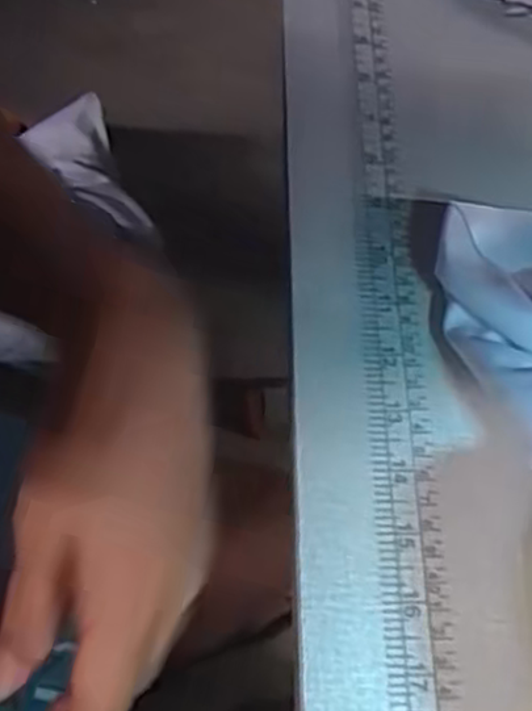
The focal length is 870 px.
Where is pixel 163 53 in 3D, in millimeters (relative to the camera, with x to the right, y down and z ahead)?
(-175, -518, 1468)

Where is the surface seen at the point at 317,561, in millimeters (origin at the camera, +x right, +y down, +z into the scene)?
(20, 79, 346)

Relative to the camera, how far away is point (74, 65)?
142.8 cm

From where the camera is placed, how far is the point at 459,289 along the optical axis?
370 millimetres

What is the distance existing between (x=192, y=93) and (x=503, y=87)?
1085 mm

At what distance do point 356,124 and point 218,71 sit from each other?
1.108 meters

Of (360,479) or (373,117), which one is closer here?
(360,479)

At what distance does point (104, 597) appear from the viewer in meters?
0.280

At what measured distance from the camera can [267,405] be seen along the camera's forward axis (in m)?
1.136

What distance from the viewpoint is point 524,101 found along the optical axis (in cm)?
44.2

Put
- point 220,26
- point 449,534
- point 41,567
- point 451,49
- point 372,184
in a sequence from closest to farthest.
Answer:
point 41,567 → point 449,534 → point 372,184 → point 451,49 → point 220,26

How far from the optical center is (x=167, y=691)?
1.029m

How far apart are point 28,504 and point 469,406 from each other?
19.1cm

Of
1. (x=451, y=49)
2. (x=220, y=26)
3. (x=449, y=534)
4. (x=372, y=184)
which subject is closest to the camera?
(x=449, y=534)

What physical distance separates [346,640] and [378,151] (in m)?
0.227

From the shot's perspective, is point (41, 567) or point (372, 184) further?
point (372, 184)

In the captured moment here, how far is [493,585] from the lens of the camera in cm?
34.3

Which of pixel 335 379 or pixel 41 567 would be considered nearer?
pixel 41 567

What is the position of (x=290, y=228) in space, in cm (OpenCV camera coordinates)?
(1.2, -6.1, 41.0)

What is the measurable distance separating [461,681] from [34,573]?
0.526ft

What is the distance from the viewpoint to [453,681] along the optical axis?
33.0 cm

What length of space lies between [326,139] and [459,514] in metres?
0.191

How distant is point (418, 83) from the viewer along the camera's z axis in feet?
1.465
